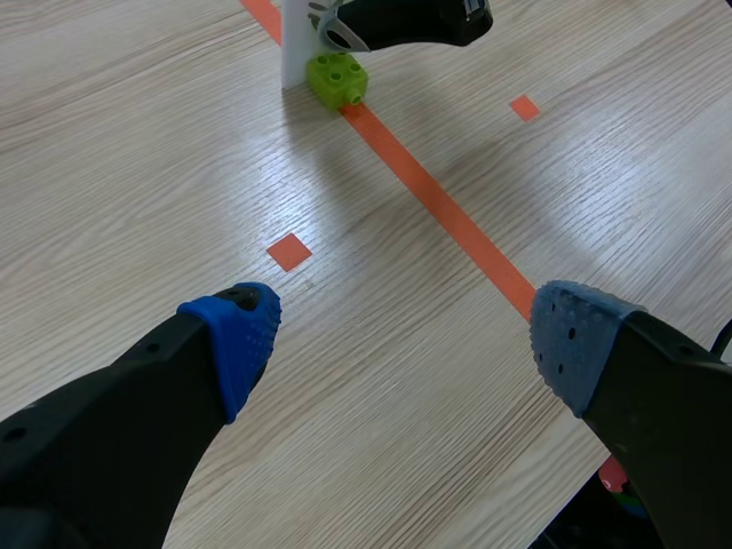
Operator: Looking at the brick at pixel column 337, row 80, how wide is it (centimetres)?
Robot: 3.6 centimetres
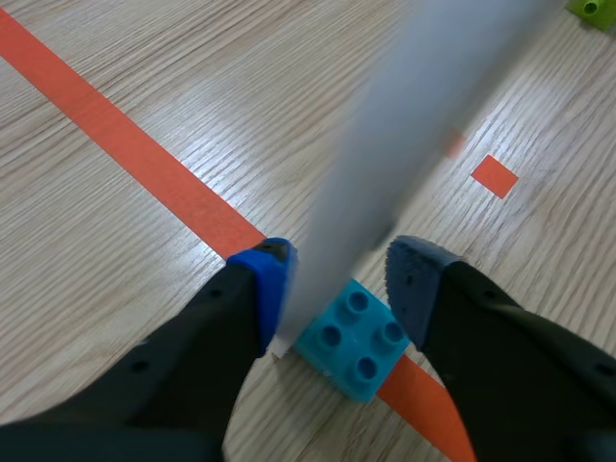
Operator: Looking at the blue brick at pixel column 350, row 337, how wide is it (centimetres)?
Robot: 3.1 centimetres
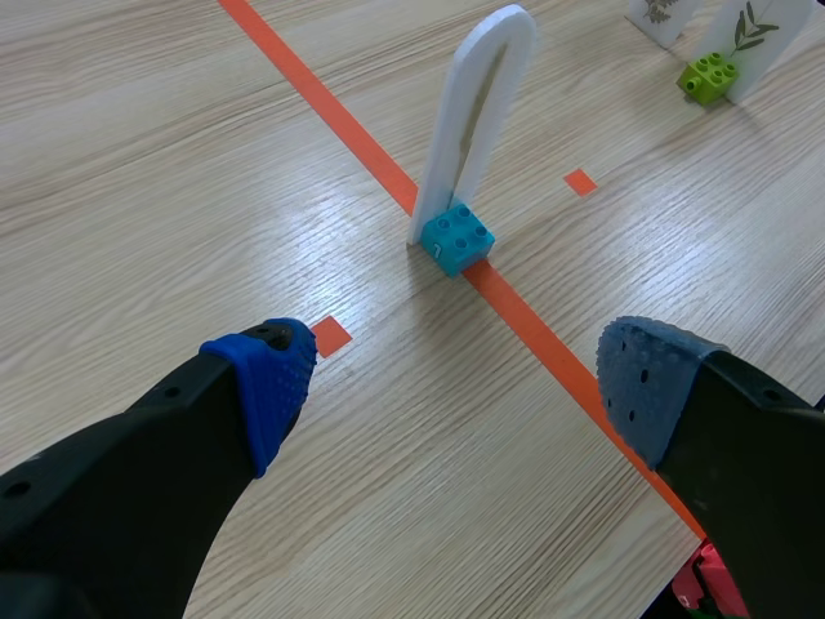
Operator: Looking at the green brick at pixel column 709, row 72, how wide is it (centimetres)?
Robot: 4.2 centimetres
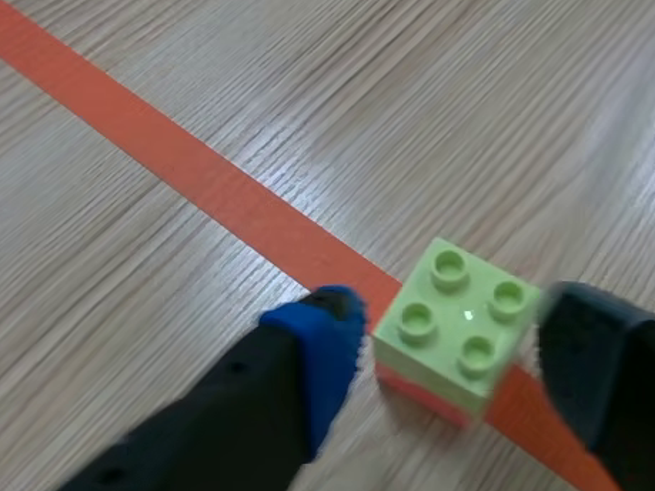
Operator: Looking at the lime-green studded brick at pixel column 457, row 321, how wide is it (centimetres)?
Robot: 3.2 centimetres
